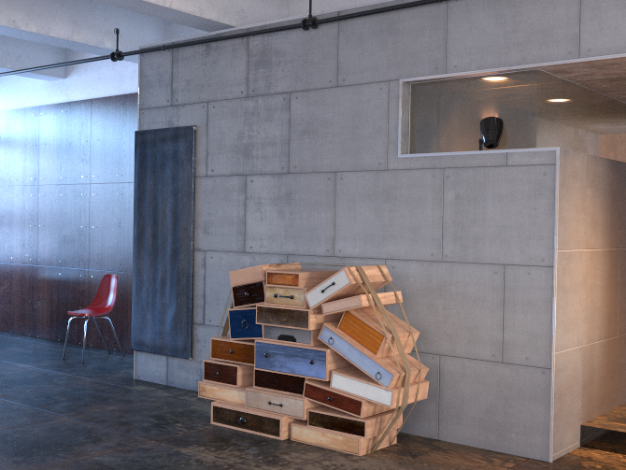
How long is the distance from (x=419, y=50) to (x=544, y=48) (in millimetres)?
987

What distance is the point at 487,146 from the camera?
599 centimetres

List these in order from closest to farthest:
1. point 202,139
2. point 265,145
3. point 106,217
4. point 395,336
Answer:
point 395,336
point 265,145
point 202,139
point 106,217

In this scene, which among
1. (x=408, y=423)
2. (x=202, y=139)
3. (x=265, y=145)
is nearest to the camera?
(x=408, y=423)

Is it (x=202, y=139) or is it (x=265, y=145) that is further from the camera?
(x=202, y=139)

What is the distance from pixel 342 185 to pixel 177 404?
2412 millimetres

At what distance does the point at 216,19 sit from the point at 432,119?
249cm

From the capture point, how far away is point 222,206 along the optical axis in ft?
24.9

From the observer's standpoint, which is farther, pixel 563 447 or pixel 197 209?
pixel 197 209

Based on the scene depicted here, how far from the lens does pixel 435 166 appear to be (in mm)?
6217

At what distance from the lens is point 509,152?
585 cm

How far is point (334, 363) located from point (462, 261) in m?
1.20

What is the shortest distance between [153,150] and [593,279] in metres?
4.30

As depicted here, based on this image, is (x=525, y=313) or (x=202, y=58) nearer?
(x=525, y=313)

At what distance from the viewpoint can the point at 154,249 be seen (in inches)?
320

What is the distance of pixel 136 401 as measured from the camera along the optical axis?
7.30 m

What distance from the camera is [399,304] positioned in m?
5.98

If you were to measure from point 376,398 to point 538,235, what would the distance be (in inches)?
62.3

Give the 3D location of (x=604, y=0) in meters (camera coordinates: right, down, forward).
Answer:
(1.90, -1.53, 5.45)

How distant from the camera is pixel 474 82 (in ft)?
20.1

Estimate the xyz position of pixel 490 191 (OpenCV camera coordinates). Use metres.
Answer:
(1.27, -0.31, 5.94)

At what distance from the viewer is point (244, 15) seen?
796 cm

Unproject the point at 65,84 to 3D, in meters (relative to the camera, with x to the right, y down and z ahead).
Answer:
(-3.25, -1.98, 10.84)
